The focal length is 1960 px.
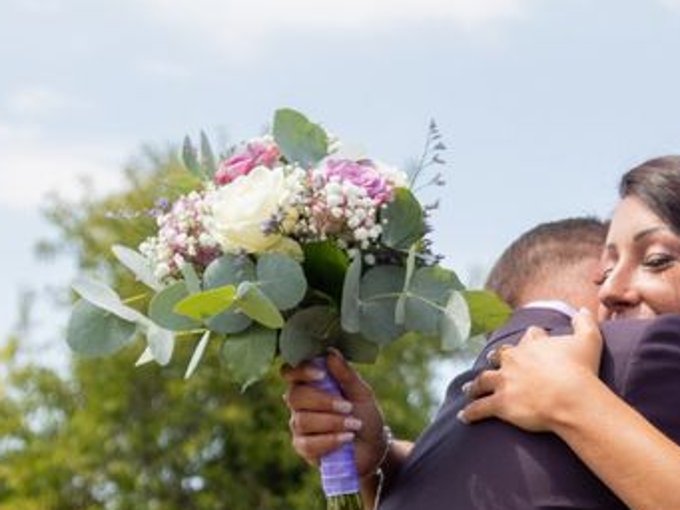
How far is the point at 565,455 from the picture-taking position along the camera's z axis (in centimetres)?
332

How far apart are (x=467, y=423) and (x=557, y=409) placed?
0.25 meters

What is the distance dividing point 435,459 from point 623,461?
45cm

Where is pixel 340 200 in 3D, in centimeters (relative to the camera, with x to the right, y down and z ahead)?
(0, -10, 374)

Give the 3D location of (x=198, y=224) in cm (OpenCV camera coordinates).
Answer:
(-28, -6, 386)

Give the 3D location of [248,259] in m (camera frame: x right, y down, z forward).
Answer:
(-0.18, 0.01, 3.76)

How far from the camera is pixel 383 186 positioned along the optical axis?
378 centimetres

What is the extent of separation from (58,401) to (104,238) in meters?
1.31

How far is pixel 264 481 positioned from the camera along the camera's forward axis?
47.4 ft

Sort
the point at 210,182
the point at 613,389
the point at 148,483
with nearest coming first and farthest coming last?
the point at 613,389
the point at 210,182
the point at 148,483

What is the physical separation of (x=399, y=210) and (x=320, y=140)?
24 centimetres

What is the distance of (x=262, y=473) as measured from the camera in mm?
14450

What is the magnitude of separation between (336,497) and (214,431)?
1045 centimetres

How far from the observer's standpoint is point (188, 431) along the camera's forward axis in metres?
14.2

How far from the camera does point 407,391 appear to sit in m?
14.8

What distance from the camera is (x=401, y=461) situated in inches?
149

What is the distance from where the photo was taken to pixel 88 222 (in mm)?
15194

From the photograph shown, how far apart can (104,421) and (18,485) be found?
75cm

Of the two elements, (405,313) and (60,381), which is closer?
(405,313)

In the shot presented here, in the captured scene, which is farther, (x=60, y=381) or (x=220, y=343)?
(x=60, y=381)

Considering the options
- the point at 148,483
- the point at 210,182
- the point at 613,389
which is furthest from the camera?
the point at 148,483

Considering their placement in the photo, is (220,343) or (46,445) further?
(46,445)

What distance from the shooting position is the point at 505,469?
3357 millimetres
